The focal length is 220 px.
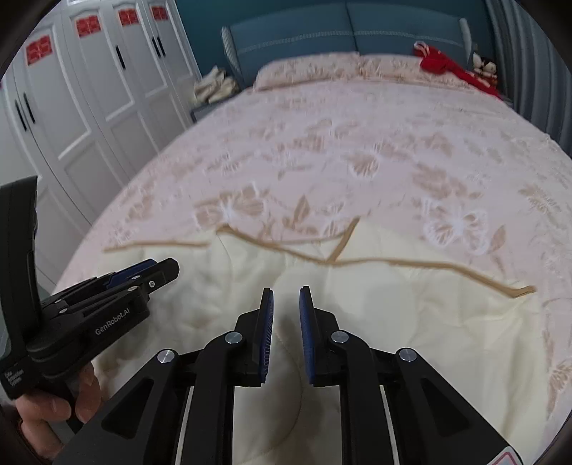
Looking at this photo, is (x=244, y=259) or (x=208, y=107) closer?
(x=244, y=259)

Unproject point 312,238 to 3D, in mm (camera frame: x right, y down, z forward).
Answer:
(30, -4, 268)

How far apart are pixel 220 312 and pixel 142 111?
160.1cm

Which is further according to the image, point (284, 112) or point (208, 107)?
point (208, 107)

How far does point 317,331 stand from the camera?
3.10 inches

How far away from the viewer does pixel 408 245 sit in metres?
0.199

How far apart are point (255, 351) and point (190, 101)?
2.120m

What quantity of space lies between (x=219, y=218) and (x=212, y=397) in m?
0.317

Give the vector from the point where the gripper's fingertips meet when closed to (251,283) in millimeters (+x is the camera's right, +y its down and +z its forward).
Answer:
(-37, 7, 93)

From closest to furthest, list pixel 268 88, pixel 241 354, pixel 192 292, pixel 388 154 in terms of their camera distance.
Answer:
pixel 241 354 < pixel 192 292 < pixel 388 154 < pixel 268 88

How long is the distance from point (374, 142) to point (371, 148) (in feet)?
0.103

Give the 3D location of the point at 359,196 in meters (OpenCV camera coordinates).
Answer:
(0.102, -0.063, 0.298)

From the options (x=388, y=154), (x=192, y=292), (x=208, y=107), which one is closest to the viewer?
(x=192, y=292)

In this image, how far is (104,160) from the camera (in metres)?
0.900

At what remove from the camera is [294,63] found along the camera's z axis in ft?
3.371

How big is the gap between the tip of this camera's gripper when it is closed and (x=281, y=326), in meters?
0.065

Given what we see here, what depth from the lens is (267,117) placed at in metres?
0.664

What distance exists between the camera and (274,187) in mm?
362

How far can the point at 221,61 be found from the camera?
142.2 centimetres

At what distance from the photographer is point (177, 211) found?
15.27 inches

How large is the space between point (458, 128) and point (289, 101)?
2.125 ft

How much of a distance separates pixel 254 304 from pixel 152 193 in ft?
1.482

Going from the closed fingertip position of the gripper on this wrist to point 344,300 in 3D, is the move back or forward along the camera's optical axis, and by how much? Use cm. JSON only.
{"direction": "forward", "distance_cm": 5.0}

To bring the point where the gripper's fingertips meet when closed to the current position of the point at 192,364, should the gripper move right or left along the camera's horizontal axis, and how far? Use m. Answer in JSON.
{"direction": "left", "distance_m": 0.034}

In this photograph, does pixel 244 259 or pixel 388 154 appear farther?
pixel 388 154

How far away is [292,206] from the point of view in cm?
31.8

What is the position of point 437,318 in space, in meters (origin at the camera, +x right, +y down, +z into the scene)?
(0.121, 0.063, 0.142)
